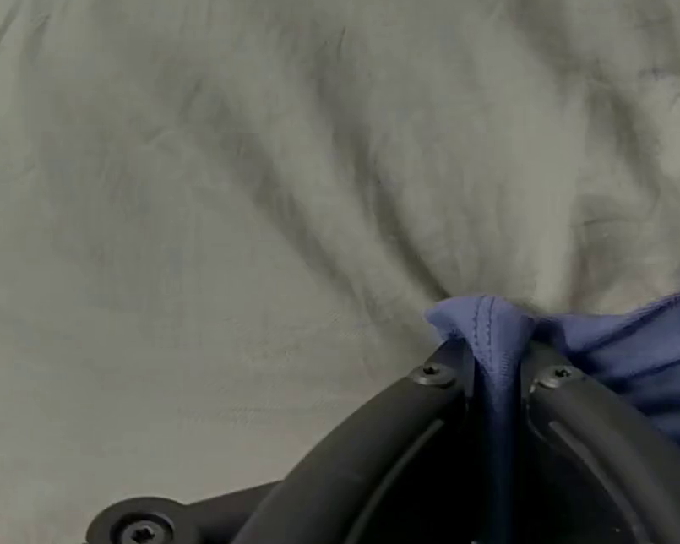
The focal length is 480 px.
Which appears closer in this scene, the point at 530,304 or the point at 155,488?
the point at 530,304

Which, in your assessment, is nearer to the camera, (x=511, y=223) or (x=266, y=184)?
(x=511, y=223)

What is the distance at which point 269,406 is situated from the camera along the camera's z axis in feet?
0.38

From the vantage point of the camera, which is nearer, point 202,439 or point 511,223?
point 511,223

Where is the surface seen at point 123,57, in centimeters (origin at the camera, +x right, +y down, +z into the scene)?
(-10.0, -8.3, 18.9)

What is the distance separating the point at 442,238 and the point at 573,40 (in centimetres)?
6.1

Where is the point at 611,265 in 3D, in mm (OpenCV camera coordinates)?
(53, 1, 86)

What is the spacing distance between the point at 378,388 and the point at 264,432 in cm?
3.1

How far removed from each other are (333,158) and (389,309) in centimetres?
4.2

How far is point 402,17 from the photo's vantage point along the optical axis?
0.12 m

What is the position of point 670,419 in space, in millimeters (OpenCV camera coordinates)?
(65, 36, 83)

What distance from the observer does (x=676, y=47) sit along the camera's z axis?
3.39 inches

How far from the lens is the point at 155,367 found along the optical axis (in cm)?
13.5

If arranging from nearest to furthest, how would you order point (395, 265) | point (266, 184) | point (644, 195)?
point (644, 195) < point (395, 265) < point (266, 184)

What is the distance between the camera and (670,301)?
7.9cm

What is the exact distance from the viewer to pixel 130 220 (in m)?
0.15

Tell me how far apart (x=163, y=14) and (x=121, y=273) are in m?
0.11

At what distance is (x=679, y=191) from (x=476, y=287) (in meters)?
0.05

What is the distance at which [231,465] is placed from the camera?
11.7cm

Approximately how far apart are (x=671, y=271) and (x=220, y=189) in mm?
118

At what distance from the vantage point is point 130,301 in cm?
14.5

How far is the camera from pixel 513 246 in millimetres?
96

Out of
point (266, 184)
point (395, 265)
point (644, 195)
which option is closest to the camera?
point (644, 195)
